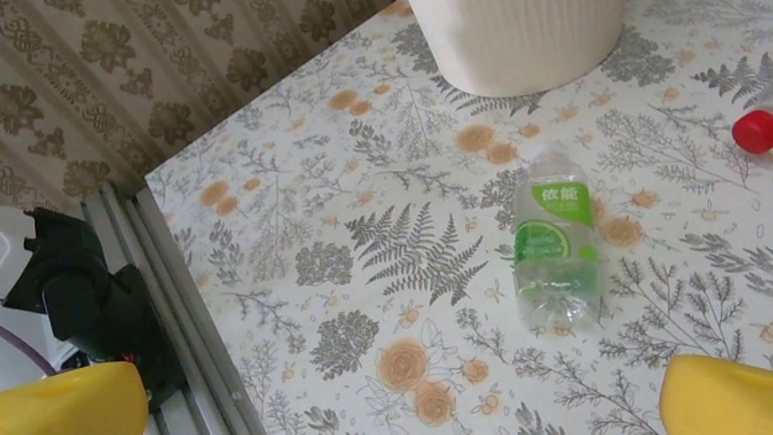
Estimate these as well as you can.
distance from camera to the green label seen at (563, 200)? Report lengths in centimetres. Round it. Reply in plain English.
Along the camera's viewing axis, the green label seen at (563, 200) is 39 centimetres out.
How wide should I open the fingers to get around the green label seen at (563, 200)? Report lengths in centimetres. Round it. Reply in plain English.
A gripper closing on the green label seen at (563, 200) needs an opening of about 4 centimetres.
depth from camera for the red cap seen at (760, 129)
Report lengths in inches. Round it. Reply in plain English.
From the viewpoint of this photo, the red cap seen at (760, 129) is 15 inches away.
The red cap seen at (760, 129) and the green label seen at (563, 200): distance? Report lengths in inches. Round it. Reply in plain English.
Taking depth into account, the red cap seen at (760, 129) and the green label seen at (563, 200) are 6 inches apart.
